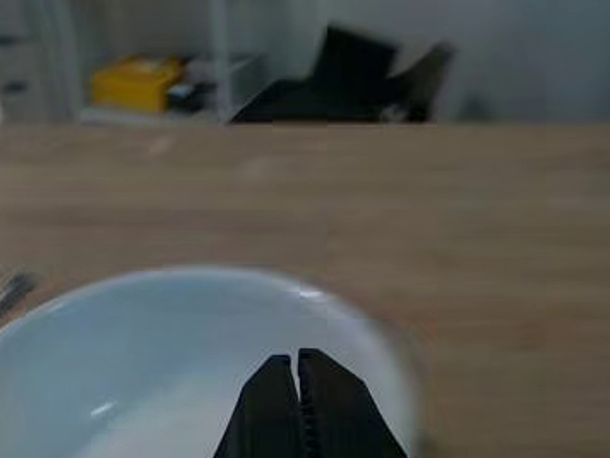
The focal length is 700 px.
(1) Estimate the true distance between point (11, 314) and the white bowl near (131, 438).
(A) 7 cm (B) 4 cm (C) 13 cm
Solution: C
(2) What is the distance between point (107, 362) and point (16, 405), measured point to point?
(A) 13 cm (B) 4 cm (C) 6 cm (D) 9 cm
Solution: B
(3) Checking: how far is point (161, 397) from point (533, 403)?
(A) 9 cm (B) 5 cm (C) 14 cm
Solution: C
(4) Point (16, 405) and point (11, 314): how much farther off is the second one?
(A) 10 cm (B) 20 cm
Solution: A
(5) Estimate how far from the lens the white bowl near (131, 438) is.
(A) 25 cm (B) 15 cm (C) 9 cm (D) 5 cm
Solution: A
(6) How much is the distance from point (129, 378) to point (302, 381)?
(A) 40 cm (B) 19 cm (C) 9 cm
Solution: B
